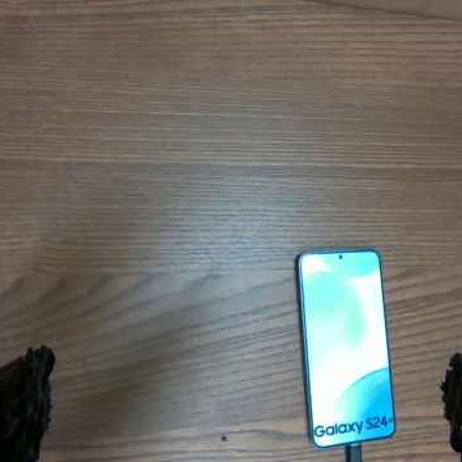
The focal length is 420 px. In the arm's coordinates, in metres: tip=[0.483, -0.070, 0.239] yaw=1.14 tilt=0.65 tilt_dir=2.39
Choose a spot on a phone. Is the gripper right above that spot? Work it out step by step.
Phone: at (349, 389)
Where the gripper would land: (179, 322)
Offset right in the image ≈ 0.140 m
Offset up in the image ≈ -0.056 m
Image right, in the arm's axes = (cos(yaw), sin(yaw)) = (cos(1.14), sin(1.14)) = (0.418, 0.909)
Image up, in the arm's axes = (-sin(yaw), cos(yaw)) = (-0.909, 0.418)
Move = offset right × image right + offset up × image up = 0.140 × (0.418, 0.909) + (-0.056) × (-0.909, 0.418) = (0.109, 0.104) m
Goal = tip + move = (0.483, -0.070) + (0.109, 0.104) = (0.592, 0.034) m
Length of the move = √(0.109² + 0.104²) = 0.151 m
Lined up (within 0.02 m)? 0.151 ≥ 0.02, so no
